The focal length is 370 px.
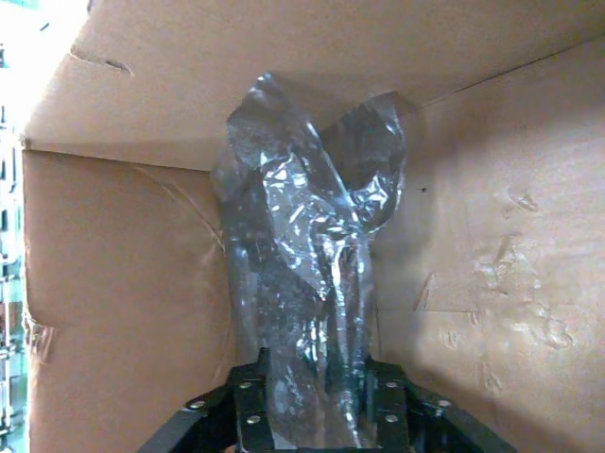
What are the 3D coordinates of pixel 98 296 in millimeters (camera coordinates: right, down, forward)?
(-123, 44, 225)

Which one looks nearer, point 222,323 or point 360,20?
point 360,20

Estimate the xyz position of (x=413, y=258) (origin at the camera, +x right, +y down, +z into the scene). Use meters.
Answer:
(0.065, 0.019, 0.214)

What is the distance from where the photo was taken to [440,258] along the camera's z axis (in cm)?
20.2

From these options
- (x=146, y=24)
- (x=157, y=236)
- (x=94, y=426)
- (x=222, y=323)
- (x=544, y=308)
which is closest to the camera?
(x=146, y=24)

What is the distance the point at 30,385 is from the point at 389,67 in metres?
0.245

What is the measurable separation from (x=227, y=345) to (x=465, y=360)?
171 mm

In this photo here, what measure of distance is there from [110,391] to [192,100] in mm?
179

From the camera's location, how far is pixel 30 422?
19.5 centimetres

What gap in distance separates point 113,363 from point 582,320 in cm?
24.8

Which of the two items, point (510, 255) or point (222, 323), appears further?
point (222, 323)

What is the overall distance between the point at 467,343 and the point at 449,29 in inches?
5.84

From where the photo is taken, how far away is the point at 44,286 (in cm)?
20.6

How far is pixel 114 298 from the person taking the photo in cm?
23.1

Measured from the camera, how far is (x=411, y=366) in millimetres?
213

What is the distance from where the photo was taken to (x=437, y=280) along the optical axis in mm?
204

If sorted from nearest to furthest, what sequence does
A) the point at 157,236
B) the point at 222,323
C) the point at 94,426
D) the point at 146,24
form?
the point at 146,24
the point at 94,426
the point at 157,236
the point at 222,323

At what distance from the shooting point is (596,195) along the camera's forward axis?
15.2cm

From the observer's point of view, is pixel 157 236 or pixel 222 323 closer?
pixel 157 236

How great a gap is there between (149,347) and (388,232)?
17.2 cm

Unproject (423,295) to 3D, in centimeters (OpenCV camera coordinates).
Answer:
(7.0, 4.0, 20.9)

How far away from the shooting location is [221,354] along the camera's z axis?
280 mm

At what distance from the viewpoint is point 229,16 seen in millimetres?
122
